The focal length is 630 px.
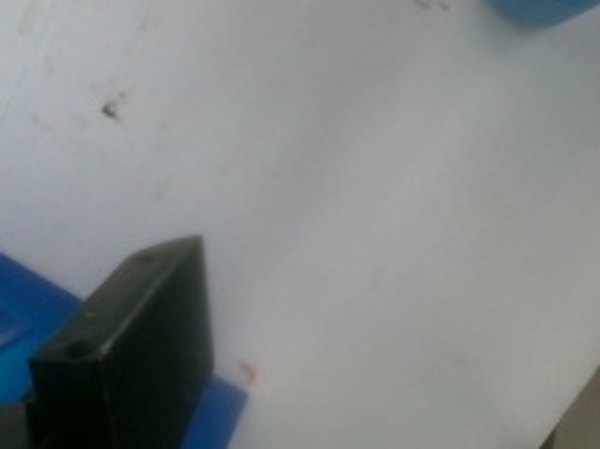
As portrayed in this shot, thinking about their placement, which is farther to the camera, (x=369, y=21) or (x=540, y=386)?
(x=540, y=386)

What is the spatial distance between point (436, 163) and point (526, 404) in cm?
12.6

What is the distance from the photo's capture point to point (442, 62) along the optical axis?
271 mm

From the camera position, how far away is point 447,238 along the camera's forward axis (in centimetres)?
28.4

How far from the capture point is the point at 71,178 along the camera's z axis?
0.968ft

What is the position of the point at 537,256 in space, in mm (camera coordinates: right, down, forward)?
(110, 15, 282)

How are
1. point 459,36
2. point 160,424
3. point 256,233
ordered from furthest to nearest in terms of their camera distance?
point 256,233, point 459,36, point 160,424

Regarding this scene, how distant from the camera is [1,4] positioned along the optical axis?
0.28 m

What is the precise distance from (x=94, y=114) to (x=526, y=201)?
196 millimetres

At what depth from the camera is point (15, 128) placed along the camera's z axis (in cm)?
29.4

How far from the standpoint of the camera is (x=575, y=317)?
0.28 metres

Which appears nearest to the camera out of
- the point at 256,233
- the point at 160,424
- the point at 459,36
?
the point at 160,424

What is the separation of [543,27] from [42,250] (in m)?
0.24

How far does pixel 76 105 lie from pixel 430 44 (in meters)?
0.16

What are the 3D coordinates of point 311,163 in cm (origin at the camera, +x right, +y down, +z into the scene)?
(0.6, -2.7, 28.4)

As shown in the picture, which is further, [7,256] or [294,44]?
[7,256]

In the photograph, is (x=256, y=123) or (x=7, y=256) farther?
(x=7, y=256)

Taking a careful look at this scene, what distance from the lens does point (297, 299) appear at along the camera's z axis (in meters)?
0.29

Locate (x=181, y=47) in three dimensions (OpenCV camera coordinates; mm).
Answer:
(-50, -76, 281)

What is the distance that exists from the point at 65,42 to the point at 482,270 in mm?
211

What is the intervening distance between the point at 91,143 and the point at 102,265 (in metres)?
0.06

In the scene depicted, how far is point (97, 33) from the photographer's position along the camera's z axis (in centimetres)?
28.3

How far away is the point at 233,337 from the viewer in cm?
30.1
